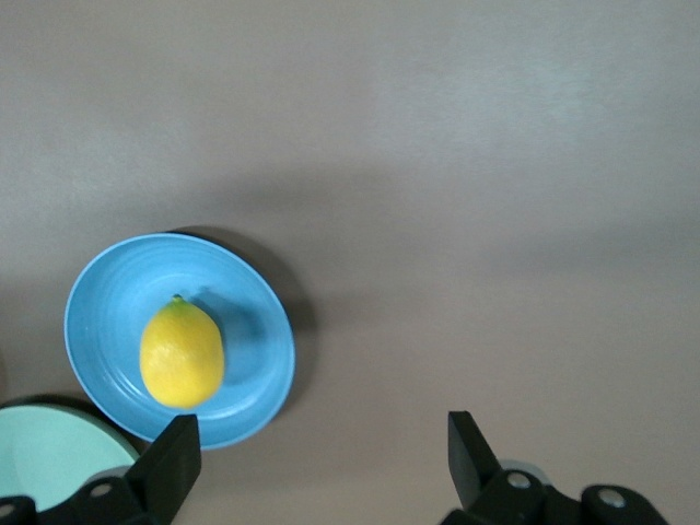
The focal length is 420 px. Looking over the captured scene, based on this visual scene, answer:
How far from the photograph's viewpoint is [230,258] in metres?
0.340

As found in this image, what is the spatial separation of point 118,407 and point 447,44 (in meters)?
0.408

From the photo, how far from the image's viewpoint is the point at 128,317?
1.210ft

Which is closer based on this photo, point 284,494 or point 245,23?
point 245,23

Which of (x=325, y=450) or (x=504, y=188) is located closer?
(x=504, y=188)

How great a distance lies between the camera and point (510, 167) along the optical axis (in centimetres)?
32.4

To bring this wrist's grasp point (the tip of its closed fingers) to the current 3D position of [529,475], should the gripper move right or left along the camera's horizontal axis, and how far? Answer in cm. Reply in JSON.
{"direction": "right", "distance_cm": 5.5}

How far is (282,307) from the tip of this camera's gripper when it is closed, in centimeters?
18.5

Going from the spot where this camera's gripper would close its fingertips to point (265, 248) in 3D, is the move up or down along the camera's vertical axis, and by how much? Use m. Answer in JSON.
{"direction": "up", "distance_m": 0.073}

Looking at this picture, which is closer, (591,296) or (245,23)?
(245,23)

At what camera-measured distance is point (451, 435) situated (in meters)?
0.143

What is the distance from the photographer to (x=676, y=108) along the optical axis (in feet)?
1.004

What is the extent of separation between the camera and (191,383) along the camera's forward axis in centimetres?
32.1

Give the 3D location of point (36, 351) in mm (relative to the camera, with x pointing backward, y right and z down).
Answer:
(-393, -296, 82)

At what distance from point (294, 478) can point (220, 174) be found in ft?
0.965

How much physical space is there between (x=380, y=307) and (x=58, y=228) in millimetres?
285

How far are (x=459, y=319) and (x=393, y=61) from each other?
0.211 m

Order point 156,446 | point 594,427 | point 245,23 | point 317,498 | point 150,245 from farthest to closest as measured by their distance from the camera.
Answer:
point 317,498 → point 594,427 → point 150,245 → point 245,23 → point 156,446

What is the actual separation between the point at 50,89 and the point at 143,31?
0.091m

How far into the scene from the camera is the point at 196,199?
0.347m

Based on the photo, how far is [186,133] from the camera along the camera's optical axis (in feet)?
1.096

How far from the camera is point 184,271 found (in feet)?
1.161

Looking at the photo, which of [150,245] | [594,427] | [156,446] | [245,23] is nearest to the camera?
[156,446]

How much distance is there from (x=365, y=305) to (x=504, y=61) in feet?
0.706

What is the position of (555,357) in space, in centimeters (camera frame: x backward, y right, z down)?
(-36.0, 17.3, 8.0)

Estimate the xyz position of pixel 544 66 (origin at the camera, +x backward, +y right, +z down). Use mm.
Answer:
(-305, 139, -144)

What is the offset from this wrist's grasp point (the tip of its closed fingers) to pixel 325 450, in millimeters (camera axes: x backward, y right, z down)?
(-236, -15, 116)
